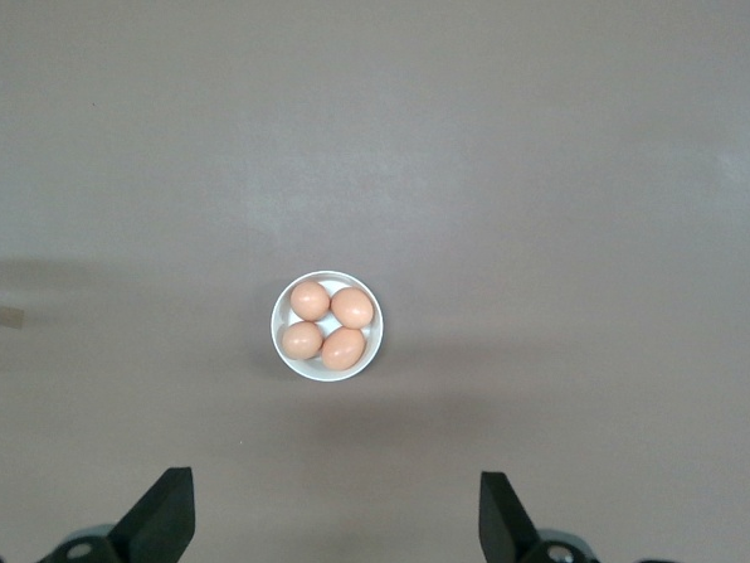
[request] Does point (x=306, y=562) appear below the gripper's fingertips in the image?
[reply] yes
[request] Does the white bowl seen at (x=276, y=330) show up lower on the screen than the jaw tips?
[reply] no
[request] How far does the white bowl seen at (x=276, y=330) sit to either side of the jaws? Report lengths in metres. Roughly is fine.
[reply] left: 0.09 m
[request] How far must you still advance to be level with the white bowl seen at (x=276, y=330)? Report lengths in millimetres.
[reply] ~360 mm
